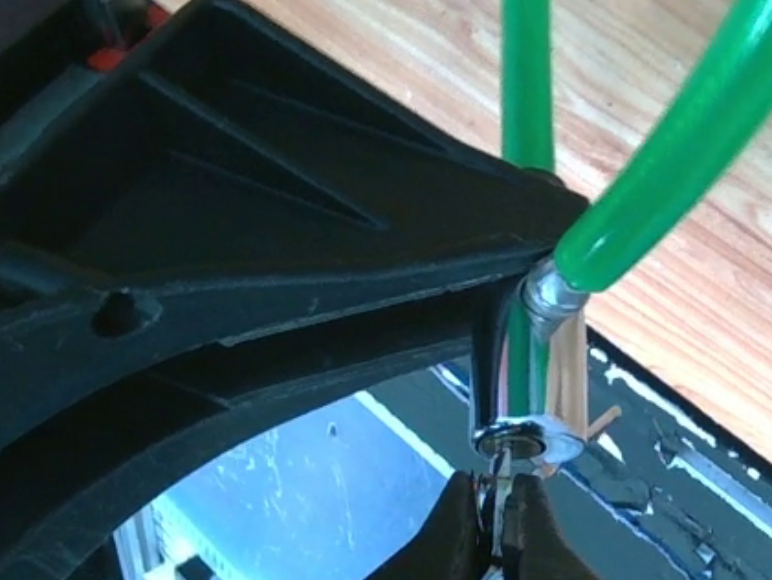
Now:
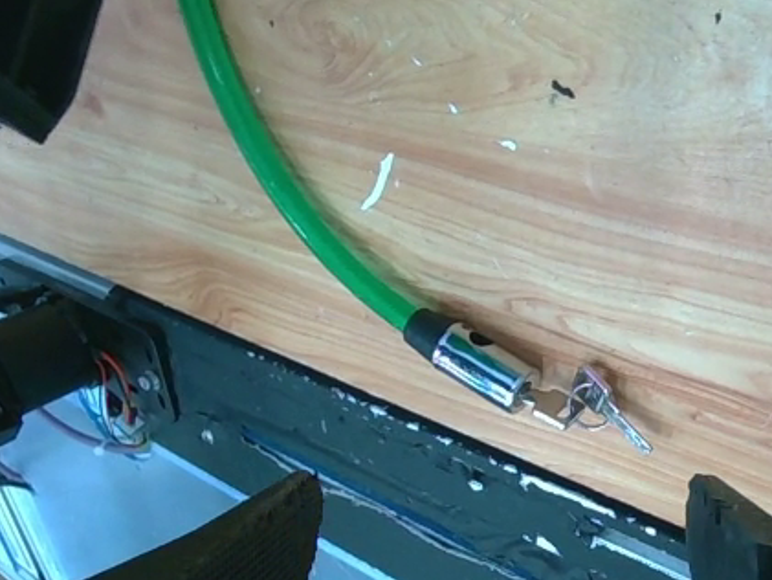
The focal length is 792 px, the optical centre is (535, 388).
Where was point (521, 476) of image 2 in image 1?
[610, 367]
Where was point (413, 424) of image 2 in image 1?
hidden
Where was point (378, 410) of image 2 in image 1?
hidden
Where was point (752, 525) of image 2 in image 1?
on the gripper
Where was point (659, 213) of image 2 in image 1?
out of view
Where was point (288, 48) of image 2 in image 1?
out of view
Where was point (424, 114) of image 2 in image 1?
out of view
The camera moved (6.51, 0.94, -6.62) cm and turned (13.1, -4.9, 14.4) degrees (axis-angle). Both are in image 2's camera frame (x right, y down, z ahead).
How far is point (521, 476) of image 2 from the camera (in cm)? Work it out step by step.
Match in image 1: (610, 367)
Lens distortion: small
Without the rotation = (610, 367) rotated by (-13.1, 4.9, -14.4) degrees = (696, 522)
Parallax in x = 696 - 521 = 175 px
Pixels from centre = 696 - 535 = 161 px
Depth = (focal length * move right - pixels from centre * move ahead) / parallax = (792 * 6.51 - 161 * (-6.62)) / 175 = (5155.92 - (-1065.82)) / 175 = 6221.74 / 175 = 35.6 cm
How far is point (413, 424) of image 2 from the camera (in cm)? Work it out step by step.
Match in image 1: hidden, so can't triangulate
Depth ≈ 38.6 cm
